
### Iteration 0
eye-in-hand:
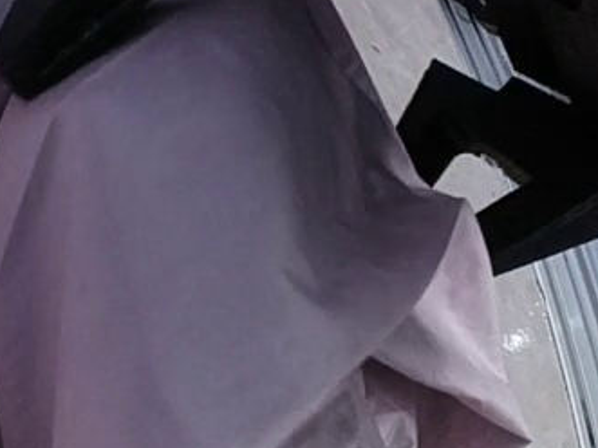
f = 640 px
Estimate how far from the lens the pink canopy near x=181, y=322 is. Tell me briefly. Estimated at 8.2 centimetres.
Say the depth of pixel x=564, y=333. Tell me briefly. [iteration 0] Around 28.1 centimetres.

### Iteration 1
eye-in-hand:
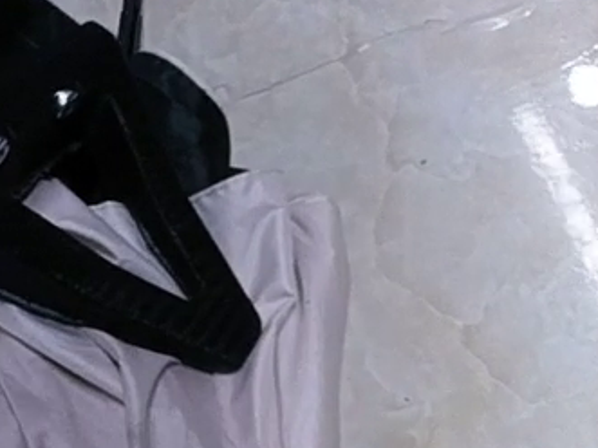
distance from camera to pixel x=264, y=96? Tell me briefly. Around 20.5 centimetres.
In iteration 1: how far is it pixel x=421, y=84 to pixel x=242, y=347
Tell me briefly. 10.7 centimetres
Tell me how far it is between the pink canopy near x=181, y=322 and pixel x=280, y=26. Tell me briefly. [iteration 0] About 5.5 centimetres, straight-line.
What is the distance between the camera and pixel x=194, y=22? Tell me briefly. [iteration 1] Around 22.8 centimetres.
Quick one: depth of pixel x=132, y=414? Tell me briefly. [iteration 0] 7.6 centimetres or so.
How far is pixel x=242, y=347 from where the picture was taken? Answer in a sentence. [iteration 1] Pixel x=242, y=347 sits about 12.3 centimetres away.
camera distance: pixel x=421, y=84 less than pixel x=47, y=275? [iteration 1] No.
